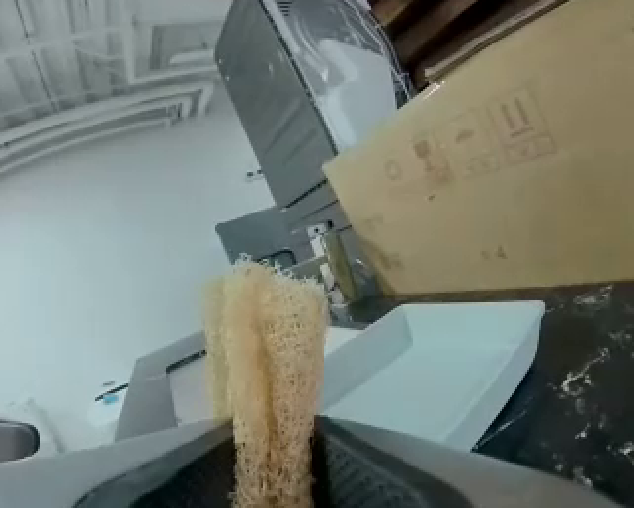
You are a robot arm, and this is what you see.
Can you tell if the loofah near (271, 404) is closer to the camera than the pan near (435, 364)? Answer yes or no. Yes
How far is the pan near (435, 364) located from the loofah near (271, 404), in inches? 8.5
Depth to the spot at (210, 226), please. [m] 2.566
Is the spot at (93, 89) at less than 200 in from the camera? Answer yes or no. Yes
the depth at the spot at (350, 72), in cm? 94.9
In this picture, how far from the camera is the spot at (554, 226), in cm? 28.6
